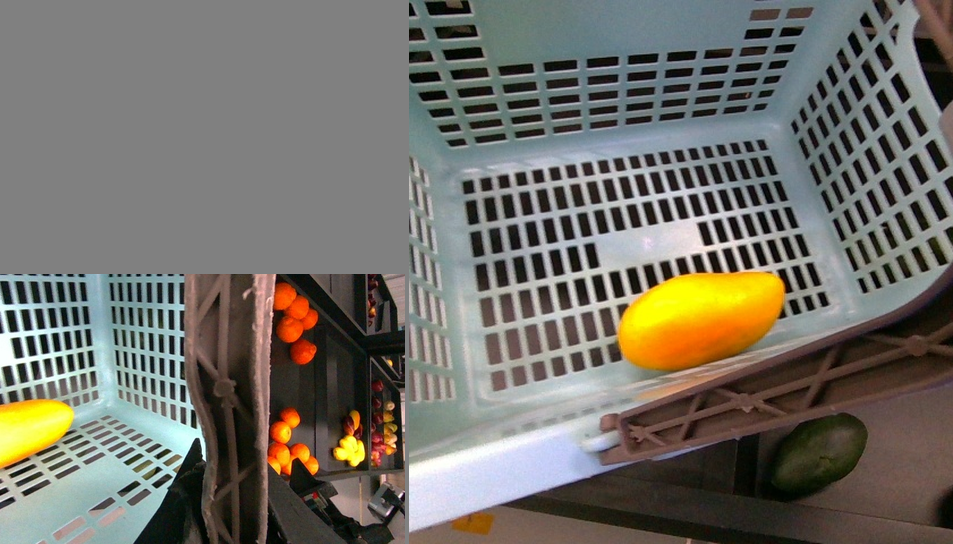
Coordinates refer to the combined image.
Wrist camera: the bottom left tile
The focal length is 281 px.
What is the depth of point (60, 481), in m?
0.256
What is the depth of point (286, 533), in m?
0.062
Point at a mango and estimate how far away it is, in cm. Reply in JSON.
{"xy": [14, 435], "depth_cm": 24.6}
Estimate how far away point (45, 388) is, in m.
0.306
